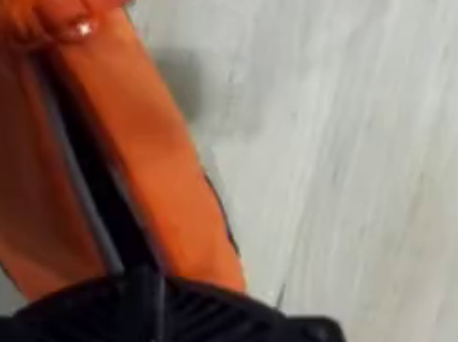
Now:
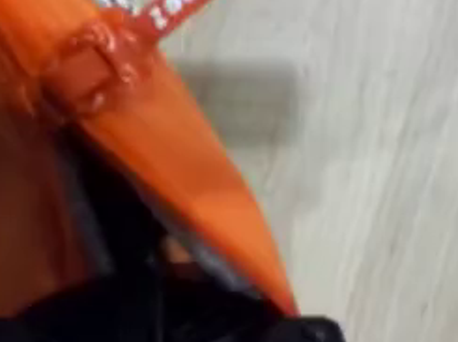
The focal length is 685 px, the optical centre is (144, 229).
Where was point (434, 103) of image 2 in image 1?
[366, 51]
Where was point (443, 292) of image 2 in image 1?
[378, 218]
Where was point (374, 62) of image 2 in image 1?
[315, 15]
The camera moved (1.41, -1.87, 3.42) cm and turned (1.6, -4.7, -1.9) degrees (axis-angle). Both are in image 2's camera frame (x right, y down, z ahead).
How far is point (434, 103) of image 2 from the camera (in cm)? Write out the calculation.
Match in image 1: (366, 51)
Lens distortion: small
Without the rotation = (366, 51) rotated by (-1.6, 4.7, 1.9) degrees = (434, 75)
Disparity in y = 75 − 103 = -28 px
Pixels from centre = 75 − 229 = -154 px
Depth = (focal length × move down − pixels from centre × move ahead) ÷ disparity = (685 × (-1.87) − (-154) × 3.42) ÷ (-28) = (-1280.95 − (-526.68)) ÷ (-28) = -754.27 ÷ (-28) = 26.9 cm
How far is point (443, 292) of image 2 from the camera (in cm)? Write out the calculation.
Match in image 1: (378, 218)
Lens distortion: small
Without the rotation = (378, 218) rotated by (-1.6, 4.7, 1.9) degrees = (443, 246)
Disparity in y = 246 − 292 = -46 px
Pixels from centre = 246 − 229 = 17 px
Depth = (focal length × move down − pixels from centre × move ahead) ÷ disparity = (685 × (-1.87) − 17 × 3.42) ÷ (-46) = (-1280.95 − 58.14) ÷ (-46) = -1339.09 ÷ (-46) = 29.1 cm
